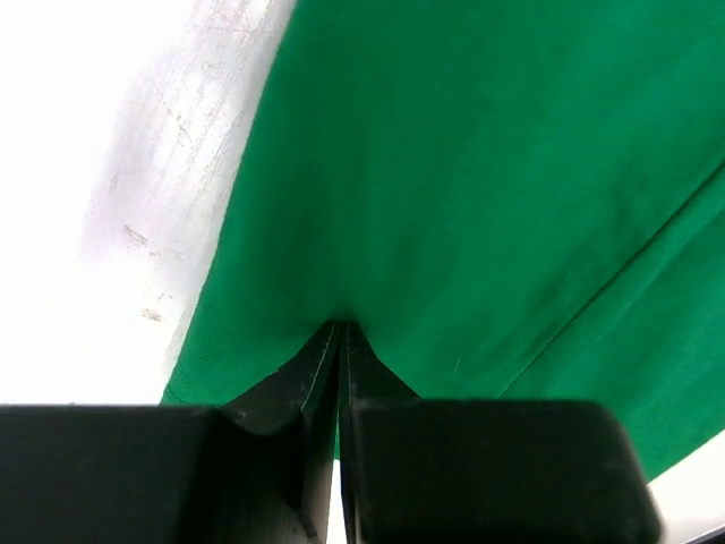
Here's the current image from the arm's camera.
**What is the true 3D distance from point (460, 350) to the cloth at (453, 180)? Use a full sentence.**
Going straight from point (460, 350) to the cloth at (453, 180) covers 6.3 centimetres.

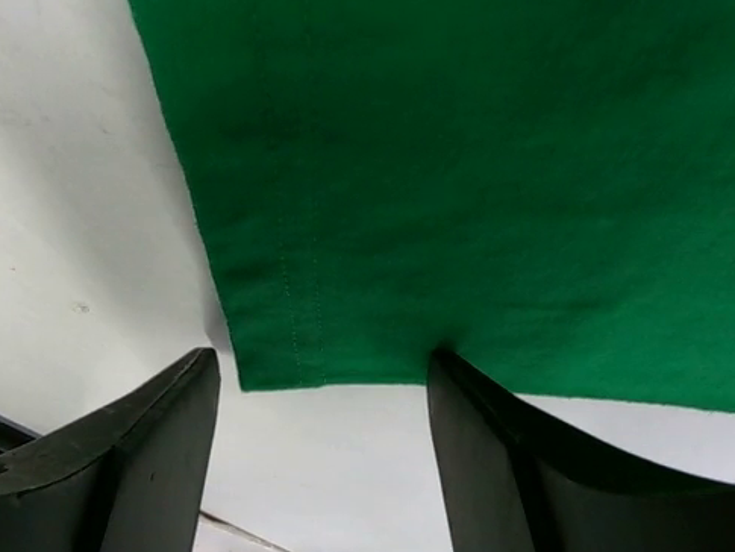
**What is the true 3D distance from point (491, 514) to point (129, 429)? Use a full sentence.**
Going straight from point (491, 514) to point (129, 429) covers 5.6 centimetres.

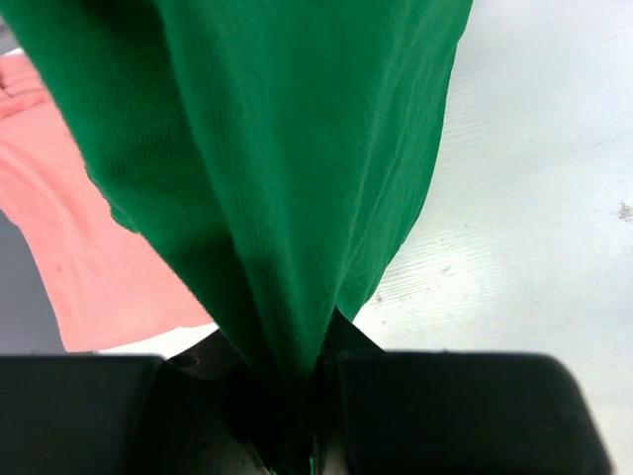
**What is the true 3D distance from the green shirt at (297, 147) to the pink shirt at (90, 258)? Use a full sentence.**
Going straight from the green shirt at (297, 147) to the pink shirt at (90, 258) covers 28.9 centimetres.

